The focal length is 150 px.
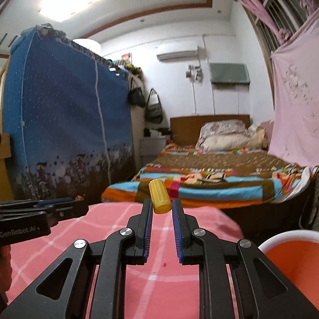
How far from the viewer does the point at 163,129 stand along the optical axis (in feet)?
8.41

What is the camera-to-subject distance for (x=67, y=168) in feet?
2.97

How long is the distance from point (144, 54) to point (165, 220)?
10.380 ft

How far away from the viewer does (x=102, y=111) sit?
1.33 meters

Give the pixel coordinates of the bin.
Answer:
[309,261]

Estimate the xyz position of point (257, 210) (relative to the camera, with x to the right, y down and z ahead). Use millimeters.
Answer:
(449, 233, 561)

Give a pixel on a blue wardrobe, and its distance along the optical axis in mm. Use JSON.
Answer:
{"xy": [63, 127], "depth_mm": 879}

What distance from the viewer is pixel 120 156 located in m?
1.64

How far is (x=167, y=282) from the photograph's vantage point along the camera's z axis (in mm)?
140

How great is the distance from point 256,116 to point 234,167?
5.255ft

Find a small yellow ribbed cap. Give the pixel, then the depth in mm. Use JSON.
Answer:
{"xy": [159, 196], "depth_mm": 119}

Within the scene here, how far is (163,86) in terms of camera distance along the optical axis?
8.380 ft

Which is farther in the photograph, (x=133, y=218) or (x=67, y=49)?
(x=67, y=49)

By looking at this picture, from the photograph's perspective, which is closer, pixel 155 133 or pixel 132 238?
pixel 132 238

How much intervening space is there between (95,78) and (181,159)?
1.19 meters

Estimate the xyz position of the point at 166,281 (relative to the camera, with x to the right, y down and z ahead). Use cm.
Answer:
(0.9, 15.1, 14.2)

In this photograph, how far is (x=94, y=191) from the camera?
1164mm

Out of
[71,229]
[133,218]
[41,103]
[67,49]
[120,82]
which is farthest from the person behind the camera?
[120,82]

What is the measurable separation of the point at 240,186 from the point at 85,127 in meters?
1.15

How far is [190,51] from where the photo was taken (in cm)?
216.0
